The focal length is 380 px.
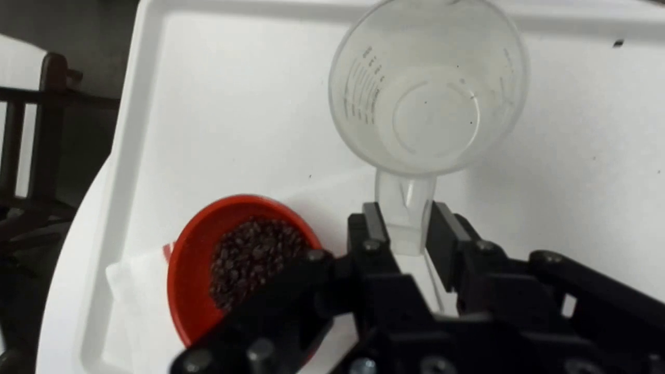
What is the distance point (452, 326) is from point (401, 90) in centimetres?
10.9

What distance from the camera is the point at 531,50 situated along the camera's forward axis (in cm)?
34.3

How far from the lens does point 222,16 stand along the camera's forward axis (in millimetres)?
449

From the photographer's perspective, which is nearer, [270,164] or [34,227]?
[270,164]

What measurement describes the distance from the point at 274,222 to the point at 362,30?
0.27 metres

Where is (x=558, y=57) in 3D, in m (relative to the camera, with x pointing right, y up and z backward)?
(0.199, 0.114, -0.335)

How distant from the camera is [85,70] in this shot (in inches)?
63.24

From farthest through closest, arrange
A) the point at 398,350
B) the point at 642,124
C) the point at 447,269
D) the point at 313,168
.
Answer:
the point at 313,168 > the point at 642,124 > the point at 447,269 > the point at 398,350

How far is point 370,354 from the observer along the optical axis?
0.287ft

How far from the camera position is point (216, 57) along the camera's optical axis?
0.45 m

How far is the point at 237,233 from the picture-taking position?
40.8 cm

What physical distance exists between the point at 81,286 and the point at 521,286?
558 millimetres

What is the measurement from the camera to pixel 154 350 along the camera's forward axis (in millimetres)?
446

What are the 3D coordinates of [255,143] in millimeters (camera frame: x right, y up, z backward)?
(-86, 49, -429)

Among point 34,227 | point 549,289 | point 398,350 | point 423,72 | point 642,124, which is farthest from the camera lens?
point 34,227

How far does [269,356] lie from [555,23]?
1.209 ft

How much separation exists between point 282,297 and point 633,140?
0.34 metres

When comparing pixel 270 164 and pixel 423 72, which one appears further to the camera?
pixel 270 164

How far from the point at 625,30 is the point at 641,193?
0.14 m

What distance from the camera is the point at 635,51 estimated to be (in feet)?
1.04

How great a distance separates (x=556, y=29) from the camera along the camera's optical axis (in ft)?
1.10

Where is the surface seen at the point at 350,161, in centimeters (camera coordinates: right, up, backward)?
(1.9, 2.7, -39.3)

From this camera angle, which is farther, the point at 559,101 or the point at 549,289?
the point at 559,101
